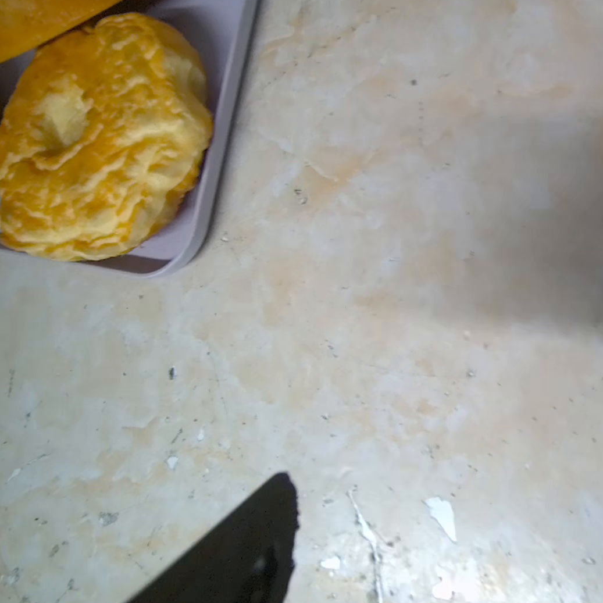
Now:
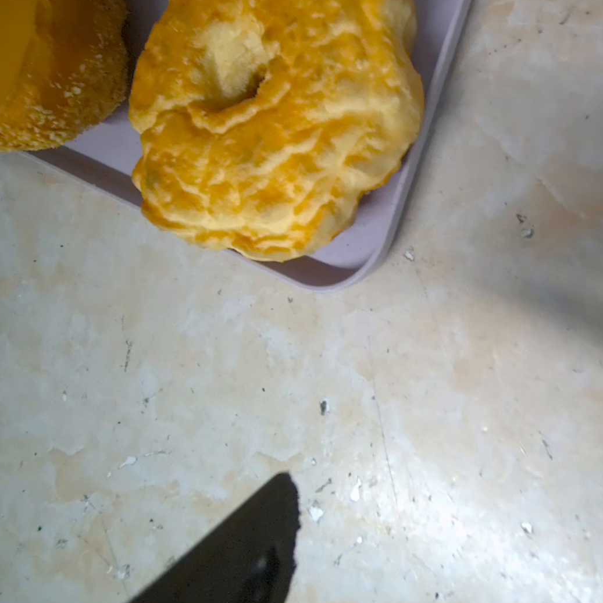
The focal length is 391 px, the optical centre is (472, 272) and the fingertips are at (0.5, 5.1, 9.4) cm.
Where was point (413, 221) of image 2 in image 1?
[224, 213]
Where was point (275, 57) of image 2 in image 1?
[91, 109]
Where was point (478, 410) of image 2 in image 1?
[283, 337]
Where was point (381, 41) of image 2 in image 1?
[164, 85]
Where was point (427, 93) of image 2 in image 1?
[214, 117]
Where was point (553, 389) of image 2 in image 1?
[331, 306]
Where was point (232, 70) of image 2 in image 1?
[69, 127]
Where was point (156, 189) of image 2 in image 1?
[9, 220]
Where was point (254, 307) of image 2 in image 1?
[113, 311]
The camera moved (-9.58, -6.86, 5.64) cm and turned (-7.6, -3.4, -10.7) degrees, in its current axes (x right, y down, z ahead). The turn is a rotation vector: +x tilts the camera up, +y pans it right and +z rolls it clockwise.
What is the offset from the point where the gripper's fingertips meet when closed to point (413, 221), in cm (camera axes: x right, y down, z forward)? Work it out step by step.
Same point in image 1: (224, 213)
Lens distortion: small
Corrected for the turn = (224, 213) rotated by (7.6, 3.4, 10.7) degrees = (267, 118)
Shift in x = 267 − 413 = -146 px
Pixels from centre = 267 − 472 = -205 px
Depth = (focal length × move right − pixels from centre × move ahead) / shift = (391 × (-9.58) − (-205) × 5.64) / (-146) = (-3745.78 − (-1156.2)) / (-146) = -2589.58 / (-146) = 17.7 cm
Right of the camera ≈ -2.7 cm
Down from the camera ≈ -2.1 cm
Offset = (right, down, depth) − fingertips = (-2.7, -2.1, 17.7) − (0.5, 5.1, 9.4) = (-3.2, -7.2, 8.3) cm
Is that point where the fingertips would close? no
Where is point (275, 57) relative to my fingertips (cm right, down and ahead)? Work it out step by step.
Same point in image 1: (91, 109)
Lens distortion: small
Corrected for the turn = (91, 109) rotated by (7.6, 3.4, 10.7) degrees = (148, -14)
Shift in x = 148 − 275 = -127 px
Pixels from centre = 148 − 472 = -324 px
Depth = (focal length × move right − pixels from centre × move ahead) / shift = (391 × (-9.58) − (-324) × 5.64) / (-127) = (-3745.78 − (-1827.36)) / (-127) = -1918.42 / (-127) = 15.1 cm
Right of the camera ≈ -7.7 cm
Down from the camera ≈ -7.7 cm
Offset = (right, down, depth) − fingertips = (-7.7, -7.7, 15.1) − (0.5, 5.1, 9.4) = (-8.2, -12.8, 5.7) cm
Is that point where the fingertips would close? no
